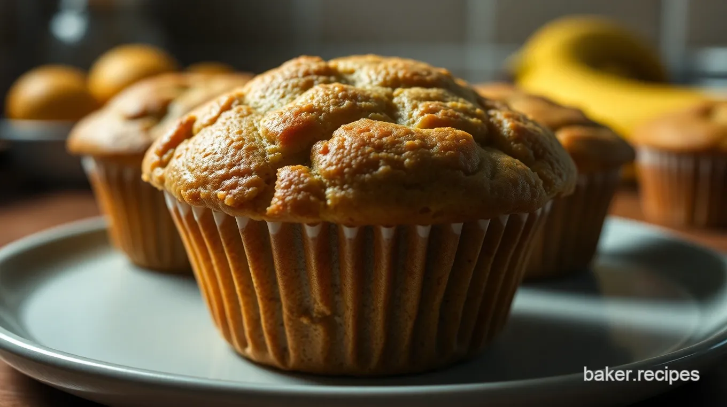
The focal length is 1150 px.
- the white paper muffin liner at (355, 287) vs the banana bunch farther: The banana bunch
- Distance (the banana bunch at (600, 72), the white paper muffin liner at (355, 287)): 35.5 cm
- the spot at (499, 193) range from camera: 20.9 cm
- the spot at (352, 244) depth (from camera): 21.3 cm
